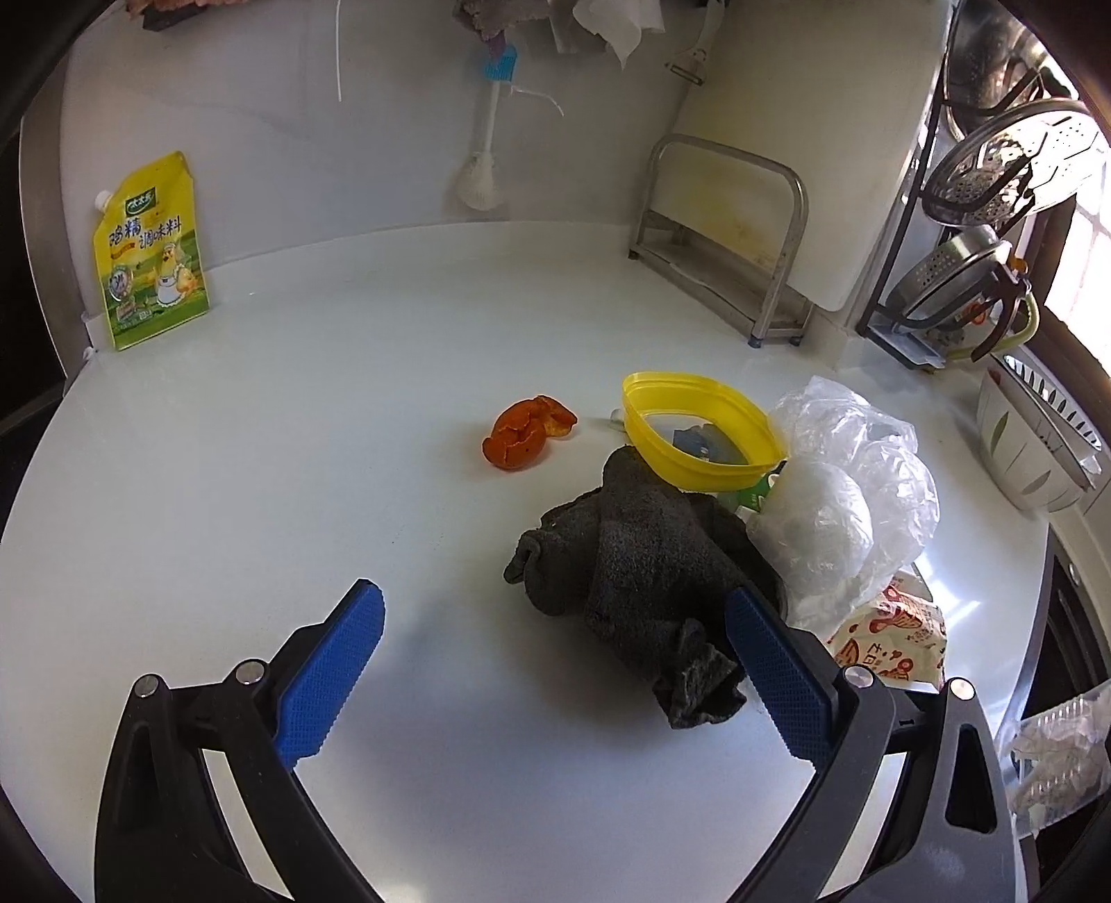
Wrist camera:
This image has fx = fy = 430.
the location of the crumpled plastic bag at (848, 501) relative to the yellow lid at (702, 431), in camera left/right, up/down, forward/back: 1 inch right, 1 inch down and 3 inches back
Relative to the printed wrapper, the yellow lid in camera depth is farther.
In this photo, the way the crumpled plastic bag at (848, 501) must go, left or right, to reach the dark grey cloth at (639, 577) is left.
If the printed wrapper were picked up and set down at the dark grey cloth at (639, 577), it would have traveled across the image to the left.
Pushing the orange peel to the dark grey cloth at (639, 577) moves it, in depth from the camera, closer
Which way the orange peel moves to reach the yellow lid, left or right in the image: right.
The answer for where the printed wrapper is vertically in the image relative to the yellow lid is down.
the on-screen vertical direction for getting the orange peel to the printed wrapper is down
